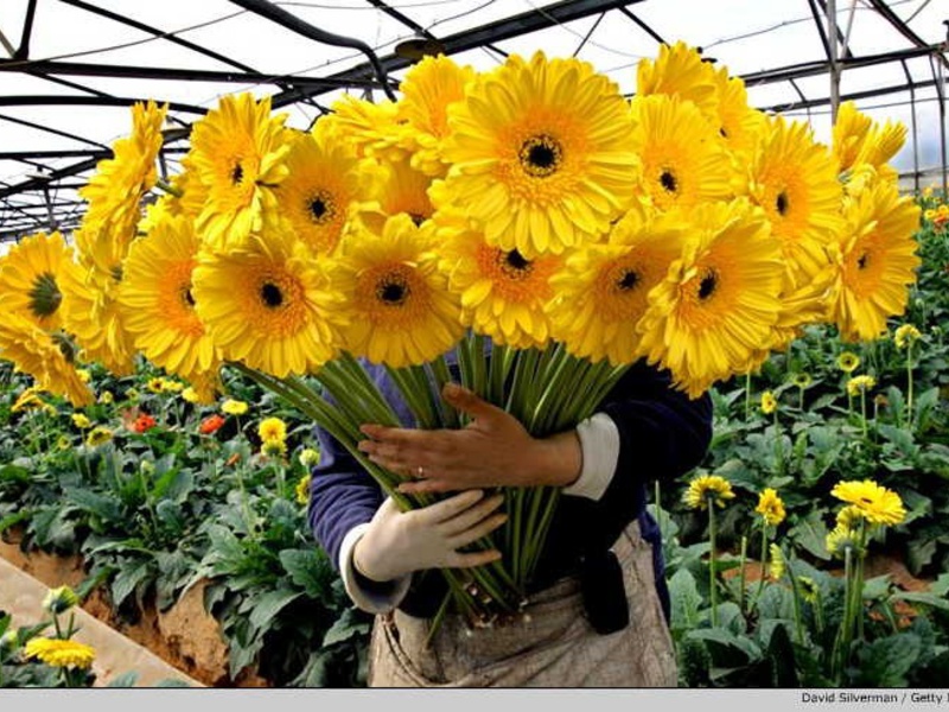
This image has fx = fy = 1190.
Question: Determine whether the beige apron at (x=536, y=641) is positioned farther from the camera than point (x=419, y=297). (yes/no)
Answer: Yes

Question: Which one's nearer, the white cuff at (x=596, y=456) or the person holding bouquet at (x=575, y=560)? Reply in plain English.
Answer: Comparing the white cuff at (x=596, y=456) and the person holding bouquet at (x=575, y=560), the smaller distance from the camera belongs to the white cuff.

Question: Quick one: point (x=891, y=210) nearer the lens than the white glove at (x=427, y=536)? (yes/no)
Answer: Yes

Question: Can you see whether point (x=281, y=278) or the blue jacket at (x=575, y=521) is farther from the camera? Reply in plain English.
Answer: In terms of distance to the camera, between point (x=281, y=278) and the blue jacket at (x=575, y=521) the larger belongs to the blue jacket at (x=575, y=521).

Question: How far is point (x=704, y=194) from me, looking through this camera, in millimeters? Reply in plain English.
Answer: The depth of point (x=704, y=194) is 856 mm.

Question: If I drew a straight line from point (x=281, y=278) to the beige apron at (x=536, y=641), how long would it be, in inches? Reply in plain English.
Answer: Point (x=281, y=278) and the beige apron at (x=536, y=641) are 21.0 in apart.

